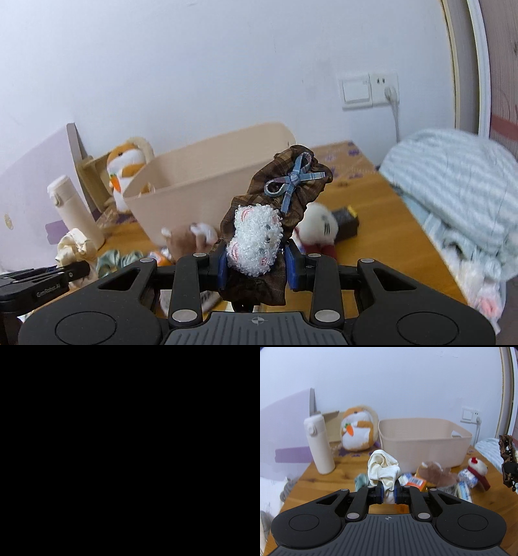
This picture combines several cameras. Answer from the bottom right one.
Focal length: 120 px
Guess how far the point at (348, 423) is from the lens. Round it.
~41 centimetres
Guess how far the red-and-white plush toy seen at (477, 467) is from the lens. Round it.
~28 centimetres
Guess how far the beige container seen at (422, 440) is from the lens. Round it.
~28 centimetres
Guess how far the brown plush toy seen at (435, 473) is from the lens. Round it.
~26 centimetres
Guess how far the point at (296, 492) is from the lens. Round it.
~27 centimetres
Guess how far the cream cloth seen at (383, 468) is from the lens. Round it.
~13 centimetres
